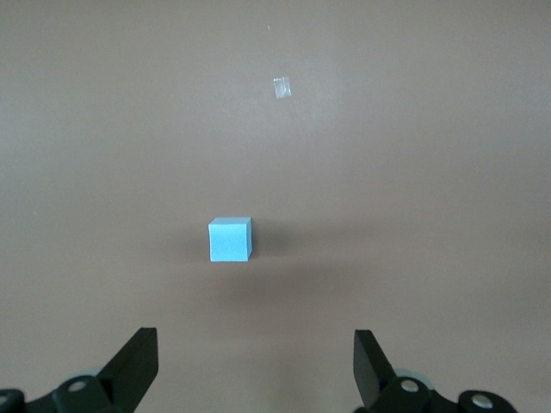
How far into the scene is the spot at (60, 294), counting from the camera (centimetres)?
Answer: 60.3 centimetres
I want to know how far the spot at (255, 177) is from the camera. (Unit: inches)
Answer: 22.1 inches
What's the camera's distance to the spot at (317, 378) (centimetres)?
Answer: 62.8 centimetres
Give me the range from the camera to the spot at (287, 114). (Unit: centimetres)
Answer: 54.0 centimetres
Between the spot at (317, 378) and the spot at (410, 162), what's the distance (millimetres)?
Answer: 430 millimetres
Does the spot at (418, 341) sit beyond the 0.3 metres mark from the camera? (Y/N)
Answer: Y
